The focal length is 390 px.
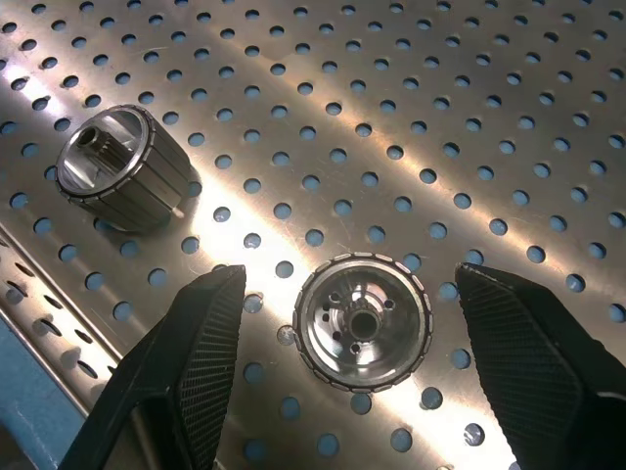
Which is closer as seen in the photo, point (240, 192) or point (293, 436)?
point (293, 436)

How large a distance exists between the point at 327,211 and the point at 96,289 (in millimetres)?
99

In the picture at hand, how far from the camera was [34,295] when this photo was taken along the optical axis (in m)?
0.153

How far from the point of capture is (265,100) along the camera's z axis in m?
0.187

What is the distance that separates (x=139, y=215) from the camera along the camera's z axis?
0.152 meters

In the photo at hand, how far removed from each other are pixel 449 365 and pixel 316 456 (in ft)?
0.187

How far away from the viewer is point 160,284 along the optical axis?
0.155 metres

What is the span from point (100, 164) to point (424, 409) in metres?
0.149

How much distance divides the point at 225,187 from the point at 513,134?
0.136 meters

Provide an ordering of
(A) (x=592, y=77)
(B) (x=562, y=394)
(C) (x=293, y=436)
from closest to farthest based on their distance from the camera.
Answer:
(B) (x=562, y=394) → (C) (x=293, y=436) → (A) (x=592, y=77)

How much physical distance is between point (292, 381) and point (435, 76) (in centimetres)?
15.9

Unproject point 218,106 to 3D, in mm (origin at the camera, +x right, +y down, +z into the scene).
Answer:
(-43, -62, 186)

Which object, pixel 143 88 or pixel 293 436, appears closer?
pixel 293 436

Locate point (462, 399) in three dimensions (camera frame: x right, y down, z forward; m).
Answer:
(0.055, 0.059, 0.136)

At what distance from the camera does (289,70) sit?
195 mm

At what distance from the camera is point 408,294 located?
5.47 inches

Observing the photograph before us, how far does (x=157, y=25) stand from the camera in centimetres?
20.5

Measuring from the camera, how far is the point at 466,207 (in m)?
0.168

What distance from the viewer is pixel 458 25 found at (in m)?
0.207

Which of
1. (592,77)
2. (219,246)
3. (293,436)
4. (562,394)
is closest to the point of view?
(562,394)

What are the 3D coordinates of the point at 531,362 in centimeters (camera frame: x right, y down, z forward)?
(4.2, 2.4, 7.1)

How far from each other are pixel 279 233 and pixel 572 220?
0.126 m
